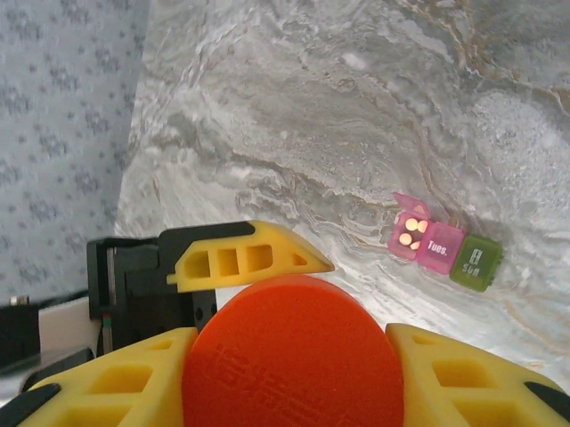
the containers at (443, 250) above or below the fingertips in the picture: above
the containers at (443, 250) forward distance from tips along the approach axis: 17.8 cm
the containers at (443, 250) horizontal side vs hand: right
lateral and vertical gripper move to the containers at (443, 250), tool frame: right: 13.0 cm; down: 7.9 cm
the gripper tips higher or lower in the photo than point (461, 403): higher
